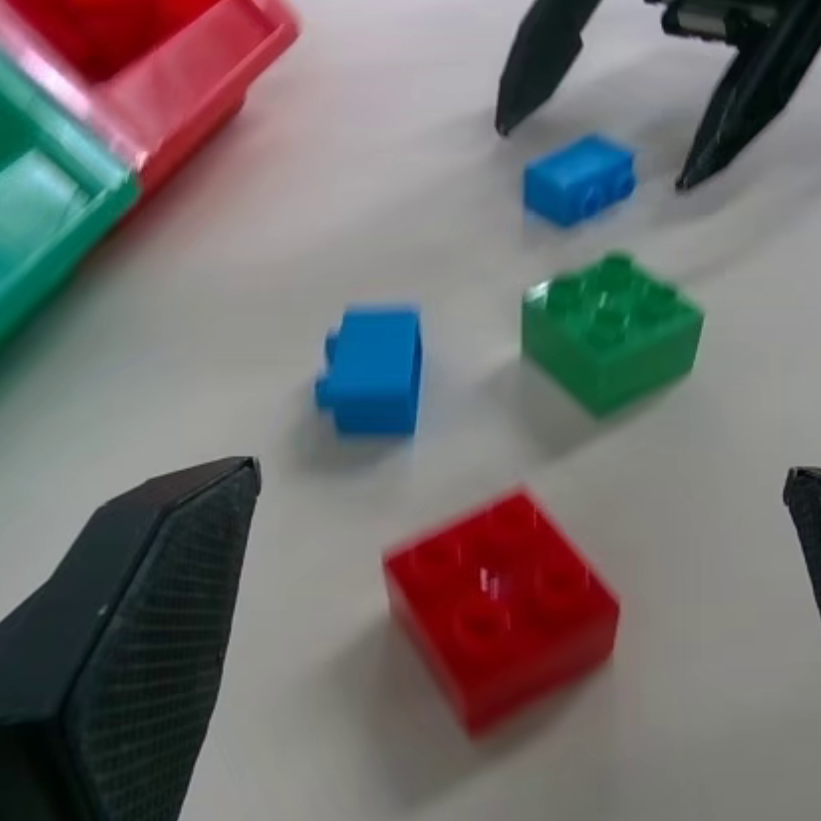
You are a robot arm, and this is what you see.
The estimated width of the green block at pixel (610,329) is 1.6 inches.
